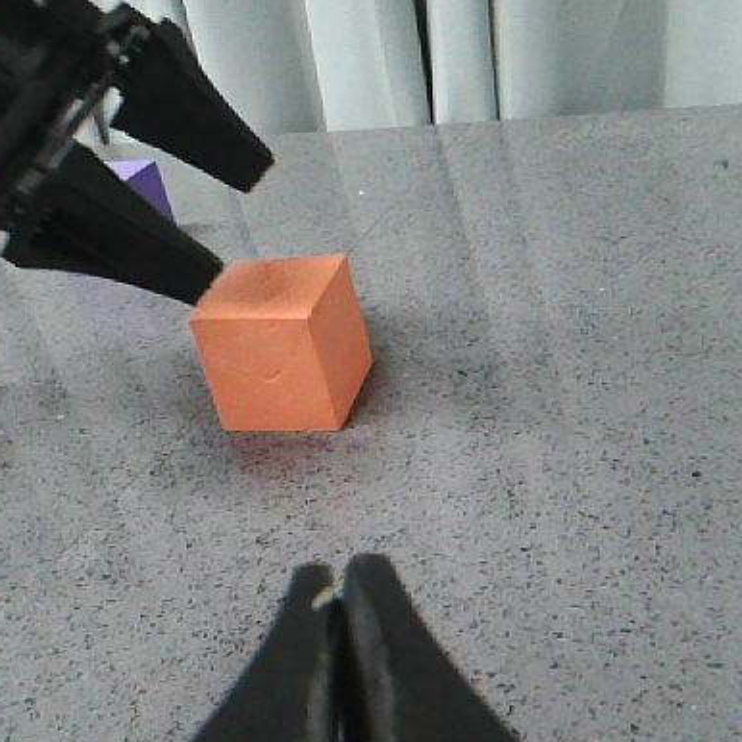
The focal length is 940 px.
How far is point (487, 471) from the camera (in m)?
0.384
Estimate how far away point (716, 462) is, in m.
0.358
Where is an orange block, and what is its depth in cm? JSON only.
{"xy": [287, 356], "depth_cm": 41.4}
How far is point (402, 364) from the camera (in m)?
0.469
